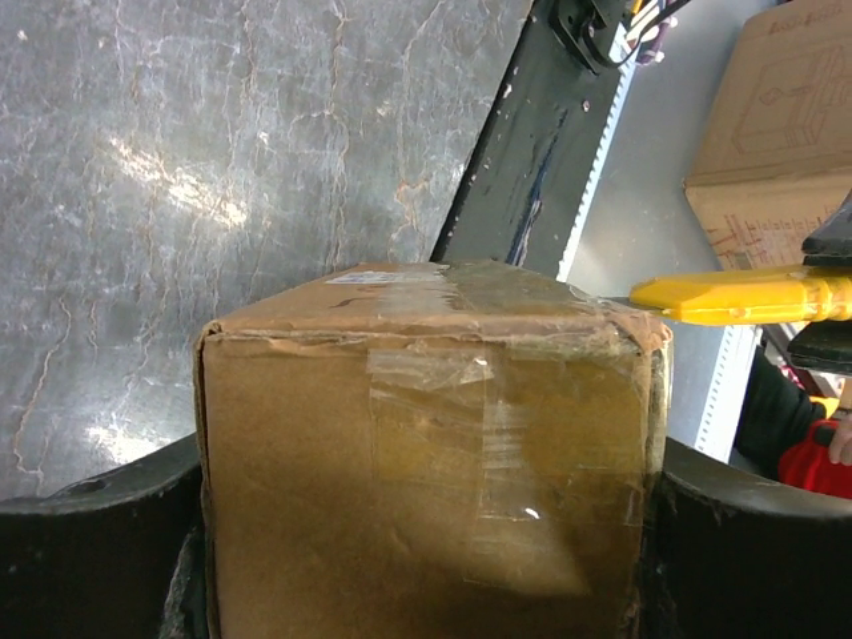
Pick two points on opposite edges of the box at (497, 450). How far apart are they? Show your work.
Real span ≈ 7.0 cm
Endpoints: (203, 450), (662, 450)
Span in pixels = 662 − 203 = 459 px
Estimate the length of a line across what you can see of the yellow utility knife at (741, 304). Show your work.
Real span ≈ 1.0 cm
Endpoints: (740, 272), (742, 324)
Span in pixels = √((742 − 740)² + (324 − 272)²) = 52 px
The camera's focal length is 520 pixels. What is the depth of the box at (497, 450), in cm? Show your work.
Depth = focal length × real span / span in pixels = 520 × 7.0 / 459 = 7.9 cm
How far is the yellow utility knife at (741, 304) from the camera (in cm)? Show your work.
Depth = focal length × real span / span in pixels = 520 × 1.0 / 52 = 10.0 cm
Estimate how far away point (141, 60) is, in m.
0.222
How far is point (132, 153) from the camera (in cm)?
22.3
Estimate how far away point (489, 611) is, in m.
0.083
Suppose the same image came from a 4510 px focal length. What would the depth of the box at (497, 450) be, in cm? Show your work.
Depth = focal length × real span / span in pixels = 4510 × 7.0 / 459 = 68.8 cm
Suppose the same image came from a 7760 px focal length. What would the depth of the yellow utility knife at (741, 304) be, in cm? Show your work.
Depth = focal length × real span / span in pixels = 7760 × 1.0 / 52 = 149.2 cm
